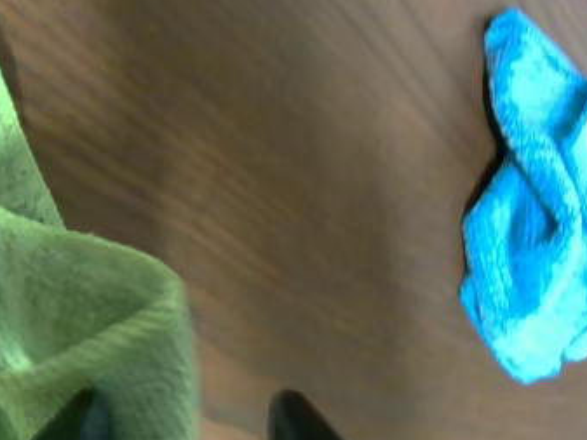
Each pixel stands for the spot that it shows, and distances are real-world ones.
Q: dist point (150, 51) to point (429, 226)? No need to be exact. Say it as you would aloud.
A: one hundred eighty-one millimetres
Q: Compute the depth of point (434, 303) in camera coordinates. No need to be exact. Say it as you would aloud.
A: three hundred twenty-four millimetres
Q: Is it point (150, 51) or point (584, 228) that's closer to the camera?
A: point (150, 51)
Q: Work out how far point (91, 82) is from the camera's viewpoint. No need to be exact. Say it as you would aloud.
A: one hundred seventy-seven millimetres
Q: Looking at this photo, is point (389, 385) farther from the camera than point (100, 289)? Return a boolean.
A: true
Q: How far does the camera sit from point (429, 226)? No need to be exact. Say it as you would aloud.
A: three hundred thirteen millimetres
Q: Checking: how far is point (584, 228) from point (389, 385)? No need to be exact. Say it as you would aloud.
A: one hundred thirty-four millimetres
